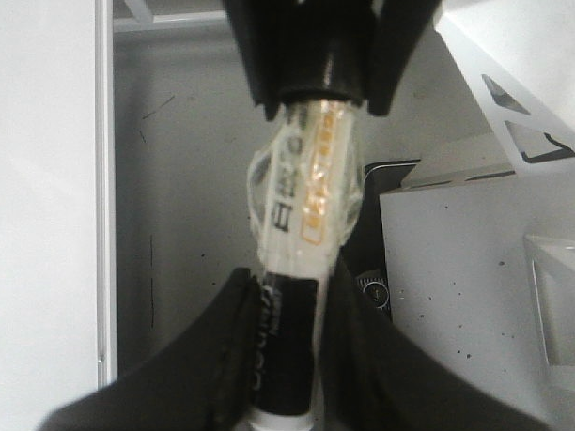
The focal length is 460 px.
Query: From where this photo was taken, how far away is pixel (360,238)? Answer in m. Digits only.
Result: 0.90
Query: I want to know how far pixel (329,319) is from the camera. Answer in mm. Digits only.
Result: 101
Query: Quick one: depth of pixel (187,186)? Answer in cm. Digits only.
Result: 104
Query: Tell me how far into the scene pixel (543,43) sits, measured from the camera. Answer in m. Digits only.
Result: 0.35
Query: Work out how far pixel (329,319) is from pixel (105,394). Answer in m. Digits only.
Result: 0.05
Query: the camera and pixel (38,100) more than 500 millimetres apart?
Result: No.
